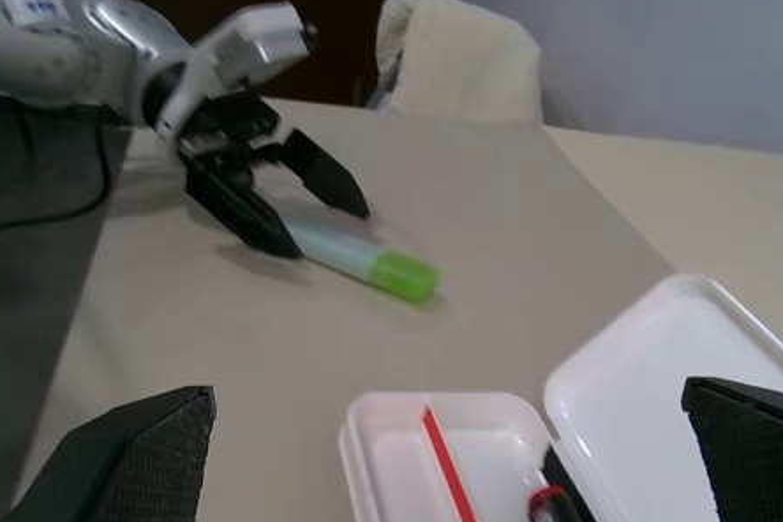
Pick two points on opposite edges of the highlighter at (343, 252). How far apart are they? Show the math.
Actual span ≈ 9.5 cm
Endpoints: (288, 230), (437, 290)
Span in the image = √((437 − 288)² + (290 − 230)²) = 161 px
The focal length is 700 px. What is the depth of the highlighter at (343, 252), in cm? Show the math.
Distance = focal length × actual span / span in the image = 700 × 9.5 / 161 = 41.3 cm
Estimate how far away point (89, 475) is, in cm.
6.8
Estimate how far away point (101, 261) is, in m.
0.38
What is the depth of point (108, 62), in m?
0.40
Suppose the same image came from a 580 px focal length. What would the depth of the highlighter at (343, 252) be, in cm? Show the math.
Distance = focal length × actual span / span in the image = 580 × 9.5 / 161 = 34.2 cm
